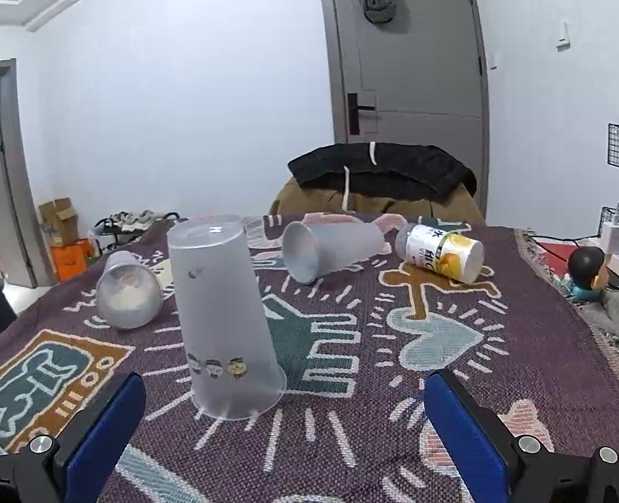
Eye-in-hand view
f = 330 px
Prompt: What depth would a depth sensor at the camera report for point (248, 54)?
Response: 65.1in

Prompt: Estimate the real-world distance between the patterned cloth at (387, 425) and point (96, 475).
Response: 8.7in

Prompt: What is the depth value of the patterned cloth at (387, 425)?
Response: 9.0in

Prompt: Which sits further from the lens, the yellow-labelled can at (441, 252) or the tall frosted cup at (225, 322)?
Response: The yellow-labelled can

